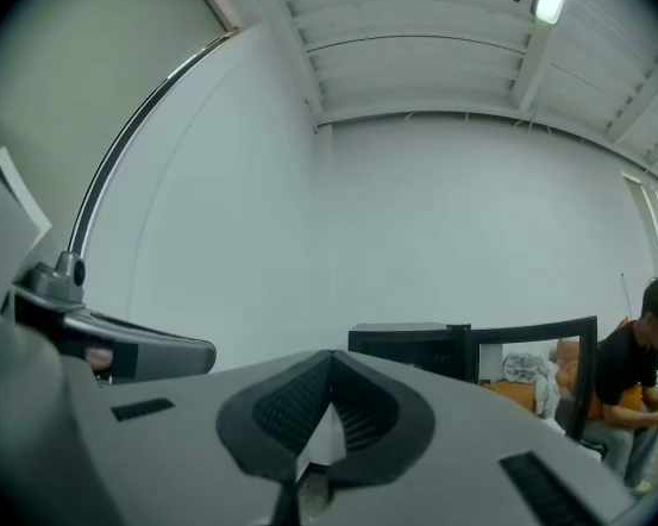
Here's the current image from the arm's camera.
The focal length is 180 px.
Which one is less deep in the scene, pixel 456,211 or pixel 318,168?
Pixel 456,211
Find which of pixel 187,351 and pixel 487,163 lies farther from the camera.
Pixel 487,163
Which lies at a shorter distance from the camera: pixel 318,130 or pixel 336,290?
Pixel 336,290
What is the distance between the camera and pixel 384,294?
~0.990 m
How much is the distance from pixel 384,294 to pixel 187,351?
~0.987 m
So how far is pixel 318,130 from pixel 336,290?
~1.432 m
